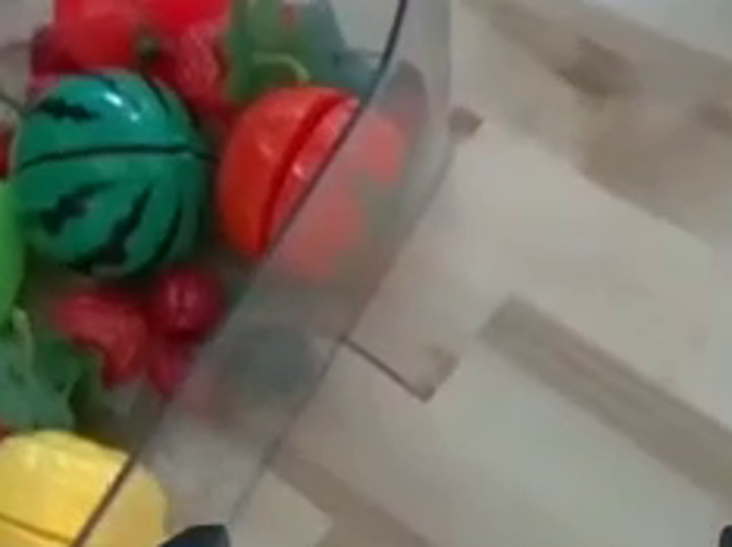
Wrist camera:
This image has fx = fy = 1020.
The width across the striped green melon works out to 5.8 cm.
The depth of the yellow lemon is 26.2 cm.
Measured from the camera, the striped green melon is 28.4 cm away.
